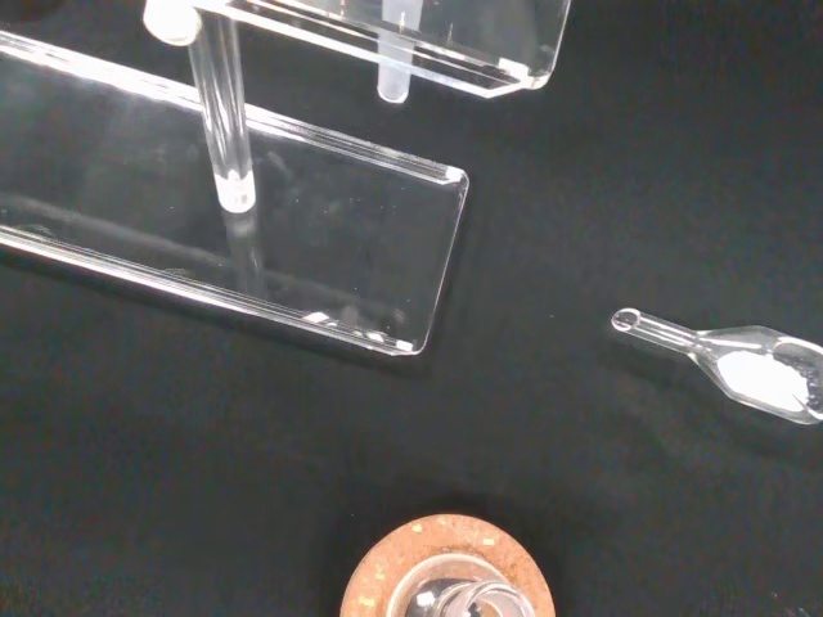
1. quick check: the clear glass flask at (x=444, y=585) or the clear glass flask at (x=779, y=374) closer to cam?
The closer one is the clear glass flask at (x=444, y=585).
